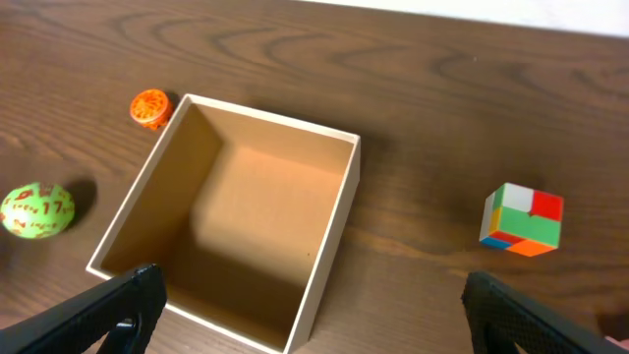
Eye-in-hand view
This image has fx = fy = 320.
How much further along its pointing direction must the tool tip go to reach the level of the multicoloured cube at pixel 521,218? Use a full sentence.
The forward offset of the multicoloured cube at pixel 521,218 from the gripper's fingertips along the gripper's axis is 17 cm.

State whether the multicoloured cube at pixel 521,218 appears left or right of the gripper. Use a full sentence.
Measured against the claw, the multicoloured cube at pixel 521,218 lies right.

